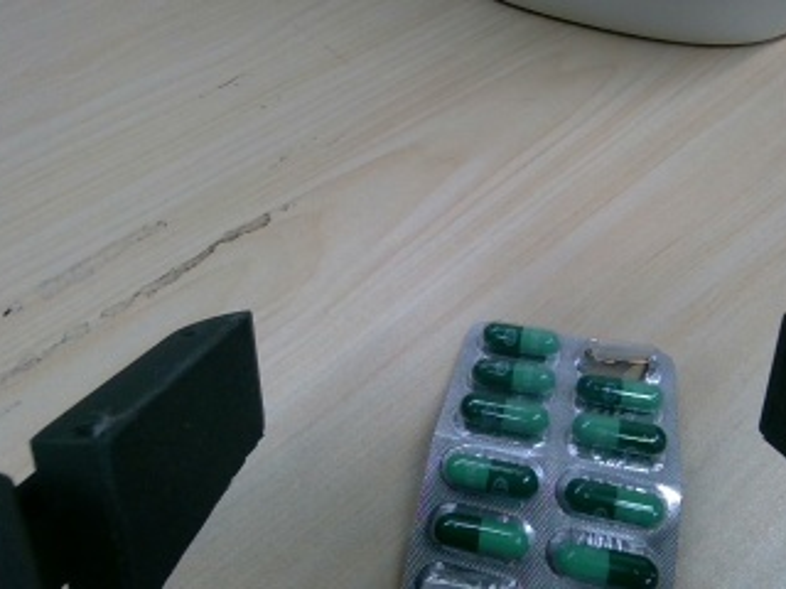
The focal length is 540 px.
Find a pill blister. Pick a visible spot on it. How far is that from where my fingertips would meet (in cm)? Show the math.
Where the fingertips would meet: pixel (509, 330), depth ≈ 11.4 cm
Pill blister: pixel (548, 506), depth ≈ 12.4 cm
Ahead = object depth - fingertip depth = 12.4 - 11.4 = 1.0 cm
Right of the fingertips ≈ 1.0 cm
Down from the fingertips ≈ 4.2 cm
Straight-line distance = sqrt(ahead^2 + right^2 + down^2) = sqrt(1.0^2 + 1.0^2 + 4.2^2) = 4.4 cm
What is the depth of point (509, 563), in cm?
12.0
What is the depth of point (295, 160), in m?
0.201
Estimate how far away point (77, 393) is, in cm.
15.6
